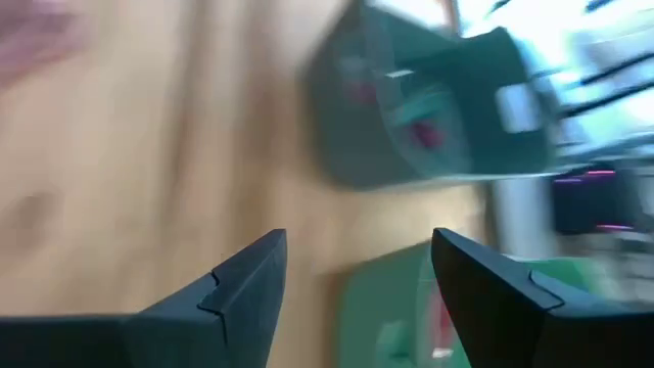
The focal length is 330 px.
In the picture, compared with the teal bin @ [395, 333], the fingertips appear higher.
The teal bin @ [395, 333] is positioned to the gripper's right.
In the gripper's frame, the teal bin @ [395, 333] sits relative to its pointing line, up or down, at 102 millimeters down.
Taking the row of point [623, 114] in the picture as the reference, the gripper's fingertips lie below it.
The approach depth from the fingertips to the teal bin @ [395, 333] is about 62 millimeters.
